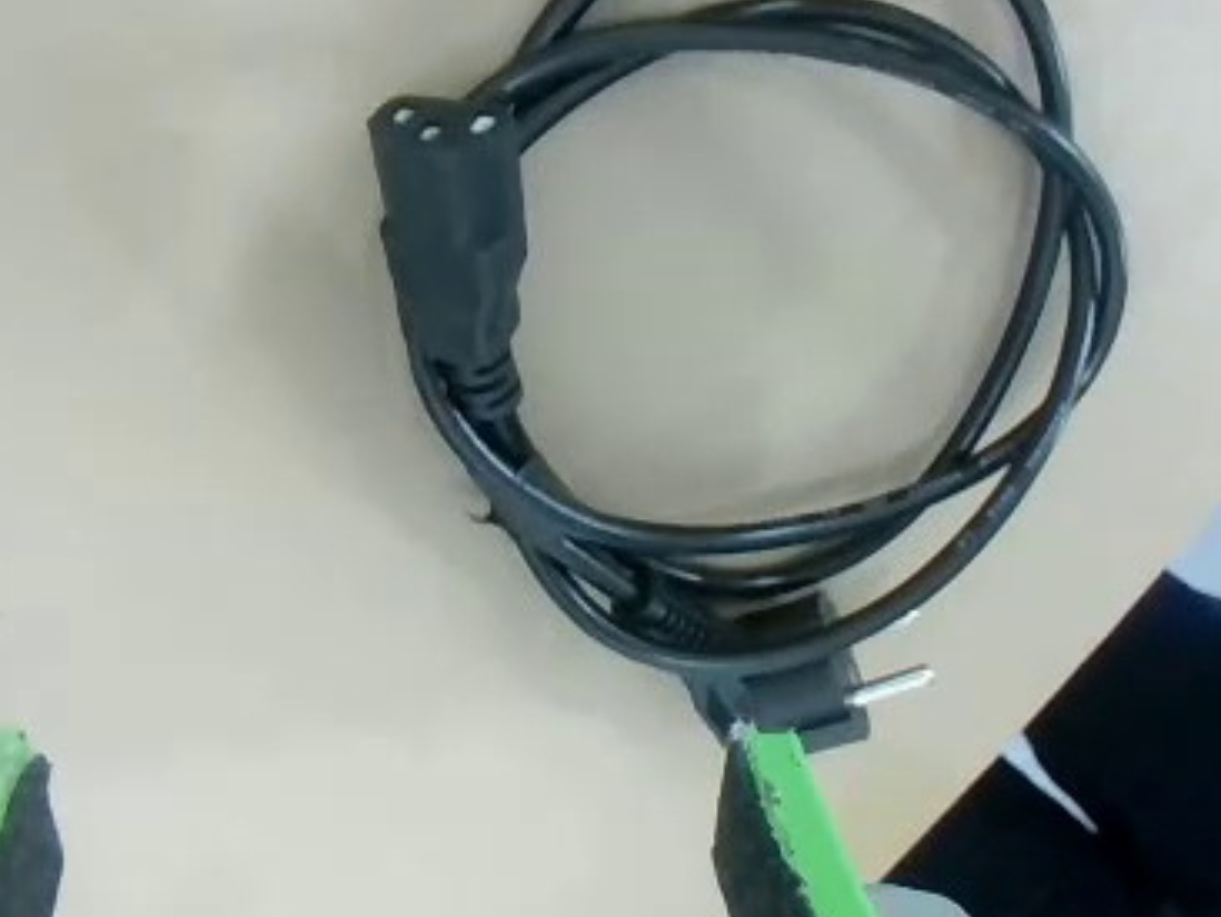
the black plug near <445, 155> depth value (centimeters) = 18
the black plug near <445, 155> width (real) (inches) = 1
